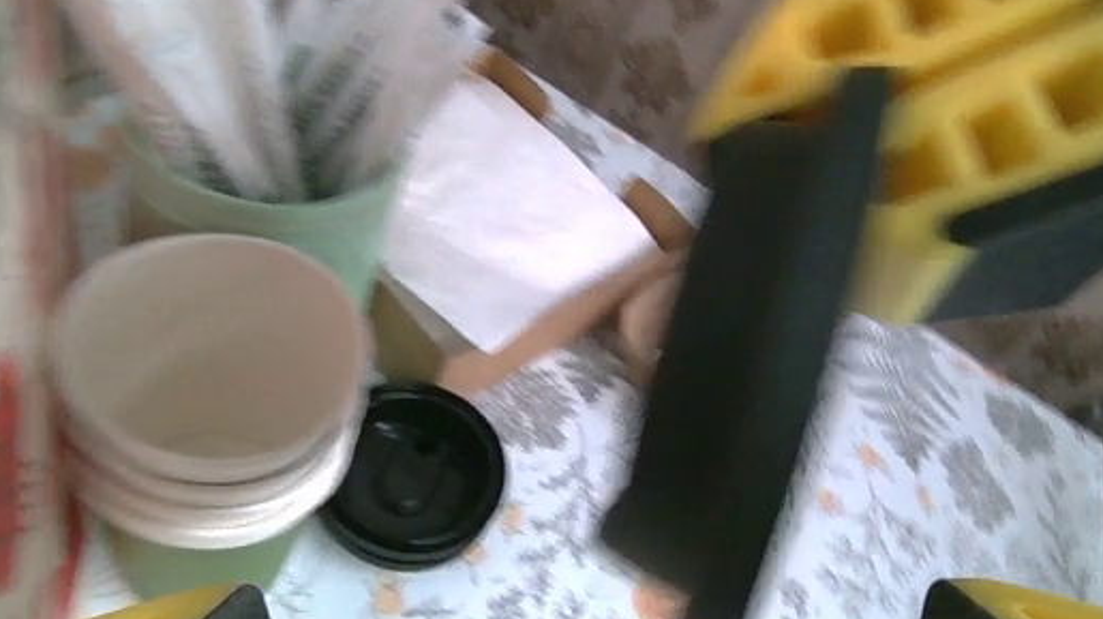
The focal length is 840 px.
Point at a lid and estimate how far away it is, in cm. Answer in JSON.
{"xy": [416, 495], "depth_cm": 39.2}
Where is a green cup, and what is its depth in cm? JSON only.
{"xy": [341, 230], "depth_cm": 31.6}
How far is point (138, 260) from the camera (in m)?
0.258
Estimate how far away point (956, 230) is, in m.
0.112
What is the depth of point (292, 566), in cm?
36.9
